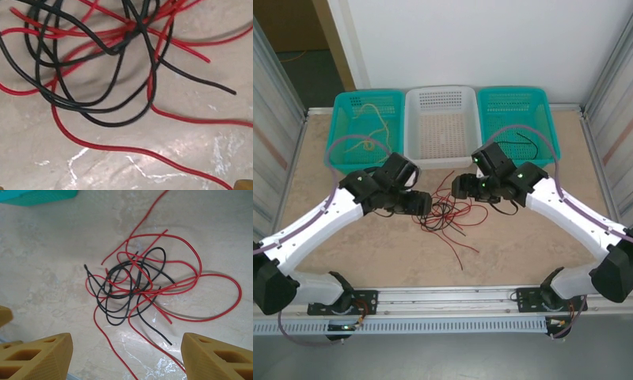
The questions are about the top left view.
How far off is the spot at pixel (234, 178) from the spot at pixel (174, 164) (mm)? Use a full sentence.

The distance of the spot at pixel (174, 164) from the spot at pixel (234, 178) is about 62 mm.

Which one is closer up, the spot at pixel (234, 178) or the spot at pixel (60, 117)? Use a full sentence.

For the spot at pixel (234, 178) versus the spot at pixel (60, 117), closer to the camera is the spot at pixel (60, 117).

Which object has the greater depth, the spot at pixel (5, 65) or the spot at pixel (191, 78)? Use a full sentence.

Between the spot at pixel (191, 78) and the spot at pixel (5, 65), the one that lies farther from the camera is the spot at pixel (191, 78).

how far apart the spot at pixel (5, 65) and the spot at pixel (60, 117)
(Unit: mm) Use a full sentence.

The straight-line distance between the spot at pixel (5, 65) and the spot at pixel (60, 117) is 55 mm.

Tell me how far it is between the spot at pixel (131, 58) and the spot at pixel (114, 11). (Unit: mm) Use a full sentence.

The spot at pixel (131, 58) and the spot at pixel (114, 11) sit about 38 mm from each other.

